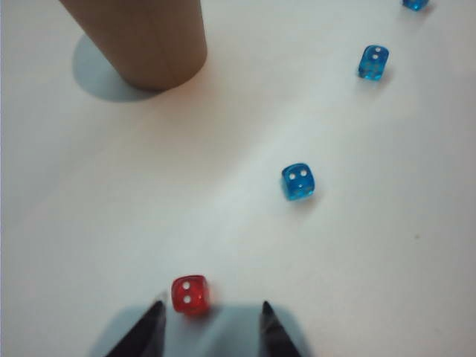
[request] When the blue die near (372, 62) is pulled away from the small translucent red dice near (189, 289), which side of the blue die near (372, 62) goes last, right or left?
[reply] Left.
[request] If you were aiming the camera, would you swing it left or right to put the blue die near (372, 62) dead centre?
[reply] Right.
